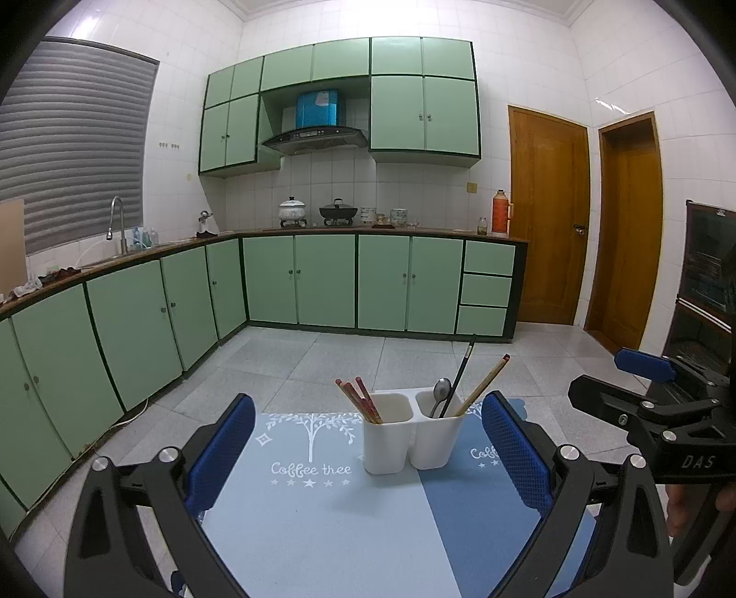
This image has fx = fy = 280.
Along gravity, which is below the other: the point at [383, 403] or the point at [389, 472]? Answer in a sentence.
It's the point at [389, 472].
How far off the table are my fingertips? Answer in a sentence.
I'd estimate 12.0 inches.
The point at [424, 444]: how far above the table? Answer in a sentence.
It's 2.6 inches up.
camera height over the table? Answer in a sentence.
It's 15.1 inches up.
